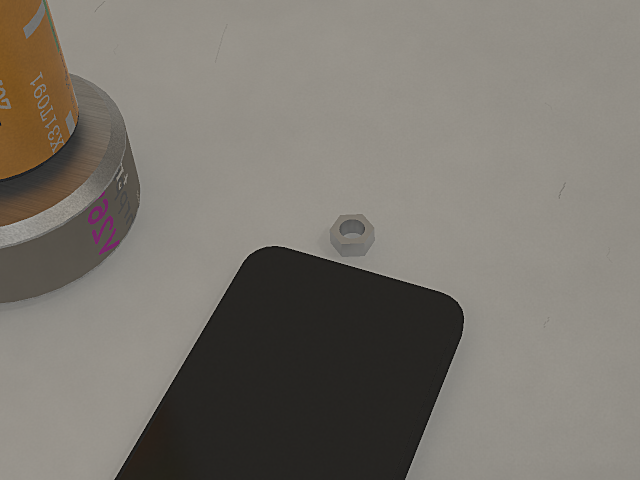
what depth is the surface at [446, 339] at
A) 22.1 in B) 40.7 in C) 6.6 in D) 12.1 in
D)
what depth is the nut near [348, 227] at
A) 13.6 in B) 4.7 in C) 8.0 in
A)
what depth is the surface at [541, 120] at
A) 55.2 in B) 14.9 in C) 7.7 in D) 28.7 in
B)
what depth is the surface at [182, 409] at
A) 5.6 in B) 11.6 in
B)
what depth is the surface at [209, 93] at
A) 15.6 in B) 7.2 in
A)
what depth is the surface at [138, 454] at
A) 2.6 in B) 5.5 in C) 11.3 in
C)
distance from camera to the surface at [55, 65]?
A) 12.2 in B) 5.5 in
A)
